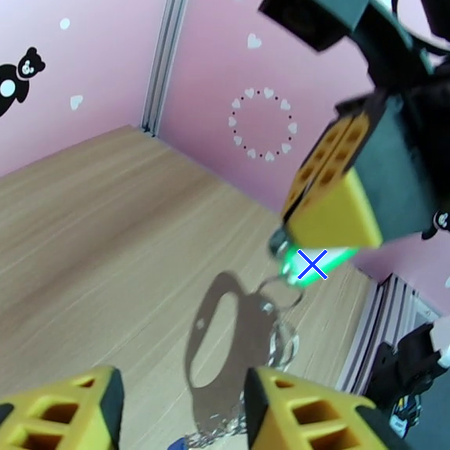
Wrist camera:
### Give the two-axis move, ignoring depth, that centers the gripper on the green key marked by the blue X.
Move the gripper 0.057 m to the right and 0.000 m up.

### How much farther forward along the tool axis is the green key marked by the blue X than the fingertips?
Looks like 0.059 m.

